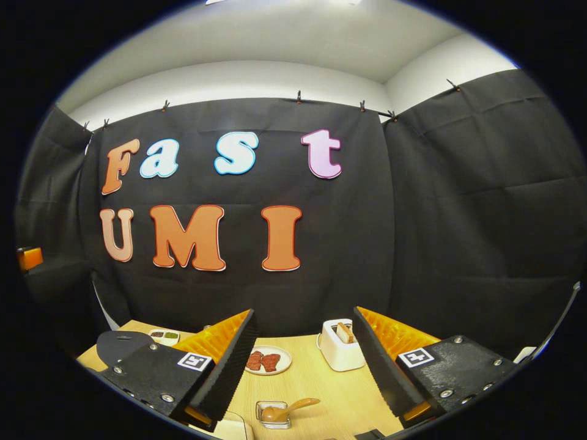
> ok so the round plate at pixel (282, 363) and pixel (253, 278), which one is further away from the camera in this shot
pixel (253, 278)
> Can you tell if the white holder at pixel (340, 351) is more than 110 cm away from the camera?
no
> Looking at this photo, is pixel (237, 319) or pixel (227, 295) farther from where the picture was taken?
pixel (227, 295)
> How much is the distance from the divided dish at pixel (164, 335) to the round plate at pixel (282, 363) (cm)? Number only.
56.5
